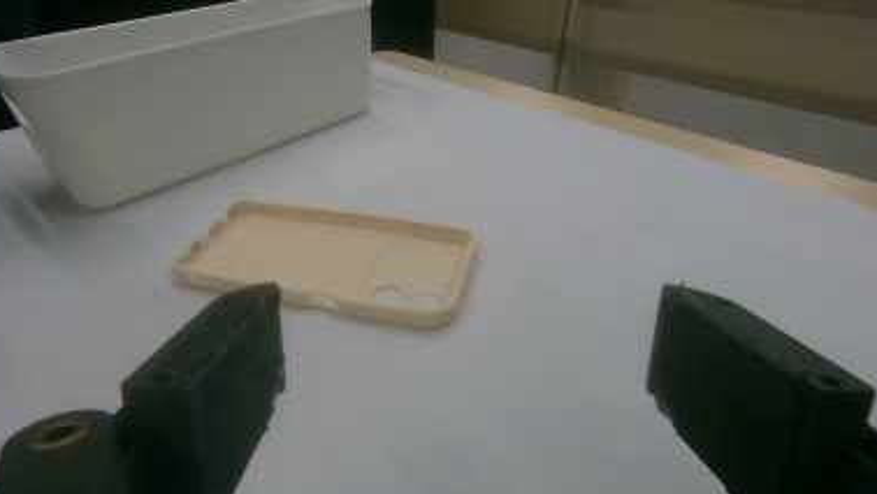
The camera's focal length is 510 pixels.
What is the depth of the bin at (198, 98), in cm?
37.5
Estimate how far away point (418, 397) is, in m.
0.223
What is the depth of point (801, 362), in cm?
6.8
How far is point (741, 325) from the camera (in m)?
0.079
